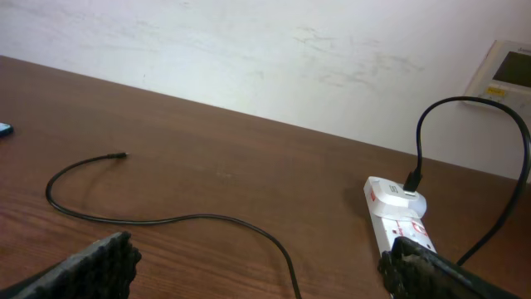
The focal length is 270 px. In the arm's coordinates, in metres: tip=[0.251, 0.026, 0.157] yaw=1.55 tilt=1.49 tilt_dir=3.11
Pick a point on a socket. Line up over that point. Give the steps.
Socket: at (397, 218)
Spot straight below the gripper: below the image
Offset right in the image ≈ 0.201 m
Offset up in the image ≈ 0.196 m
Image right, in the arm's axes = (cos(yaw), sin(yaw)) = (cos(1.55), sin(1.55)) = (0.021, 1.000)
Image up, in the arm's axes = (-sin(yaw), cos(yaw)) = (-1.000, 0.021)
Move = offset right * image right + offset up * image up = 0.201 * (0.021, 1.000) + 0.196 * (-1.000, 0.021) = (-0.192, 0.205) m
New position = tip + move = (0.251, 0.026) + (-0.192, 0.205) = (0.059, 0.231) m
Distance to move = sqrt((-0.192)^2 + 0.205^2) = 0.281 m
Lined up to begin with (within 0.02 m)? 0.281 >= 0.02, so no
